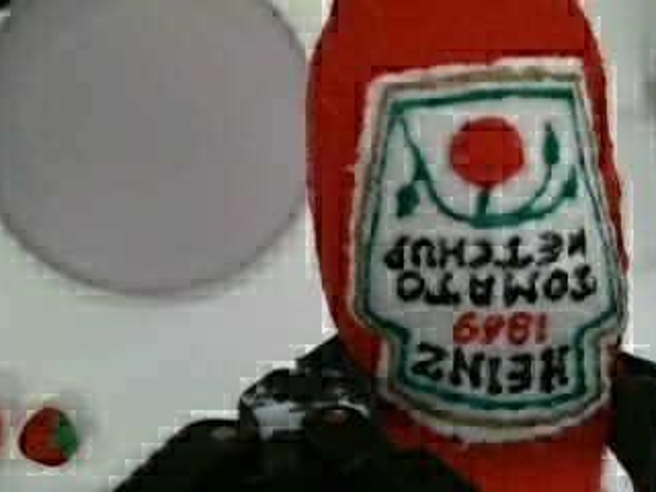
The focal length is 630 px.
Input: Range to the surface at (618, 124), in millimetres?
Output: 456mm
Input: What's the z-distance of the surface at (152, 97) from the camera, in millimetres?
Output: 483mm
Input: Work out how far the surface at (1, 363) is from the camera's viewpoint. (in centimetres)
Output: 51cm
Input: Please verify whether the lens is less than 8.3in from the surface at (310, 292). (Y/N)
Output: N
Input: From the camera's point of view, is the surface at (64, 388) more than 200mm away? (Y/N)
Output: Y
